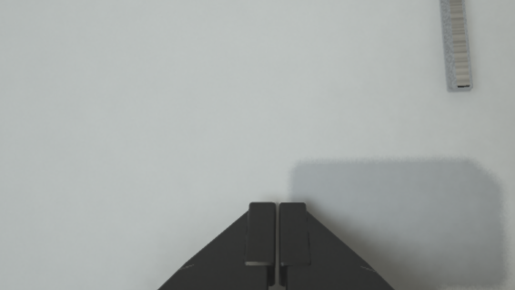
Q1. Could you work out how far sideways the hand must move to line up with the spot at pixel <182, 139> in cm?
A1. 3.0 centimeters left

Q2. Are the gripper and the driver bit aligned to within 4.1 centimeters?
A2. nope

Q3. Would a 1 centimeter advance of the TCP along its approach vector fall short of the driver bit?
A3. yep

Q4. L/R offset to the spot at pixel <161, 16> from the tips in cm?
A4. 3.9 centimeters left

